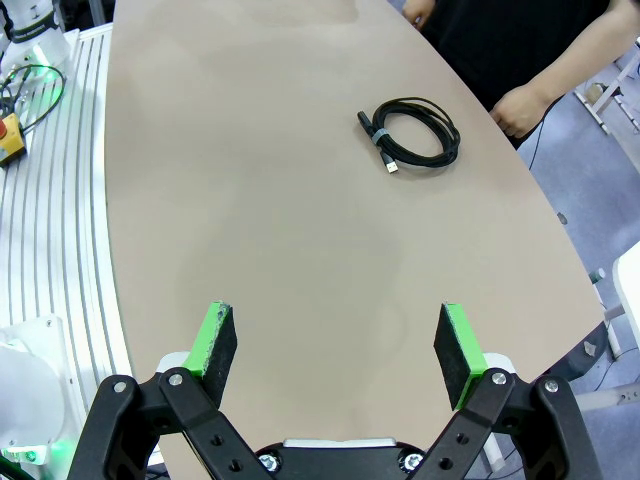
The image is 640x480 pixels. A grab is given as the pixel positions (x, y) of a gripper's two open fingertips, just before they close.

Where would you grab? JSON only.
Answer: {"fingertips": [[369, 111], [390, 131]]}

